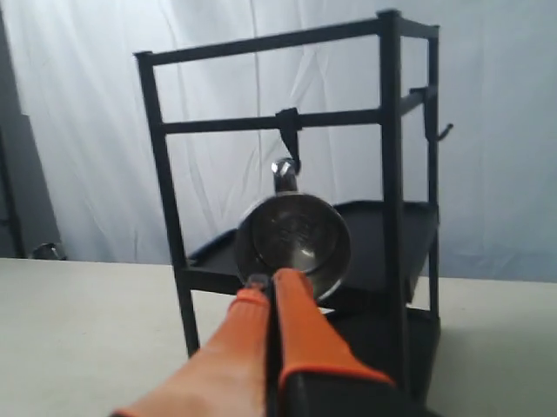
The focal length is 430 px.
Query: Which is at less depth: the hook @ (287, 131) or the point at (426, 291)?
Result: the hook @ (287, 131)
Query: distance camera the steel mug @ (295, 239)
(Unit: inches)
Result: ~13.1 in
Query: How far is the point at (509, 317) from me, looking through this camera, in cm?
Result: ~56.7 cm
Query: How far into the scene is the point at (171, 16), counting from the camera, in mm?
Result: ~822 mm
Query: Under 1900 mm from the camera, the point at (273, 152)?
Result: yes
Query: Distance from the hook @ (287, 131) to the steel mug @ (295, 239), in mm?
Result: ~83 mm
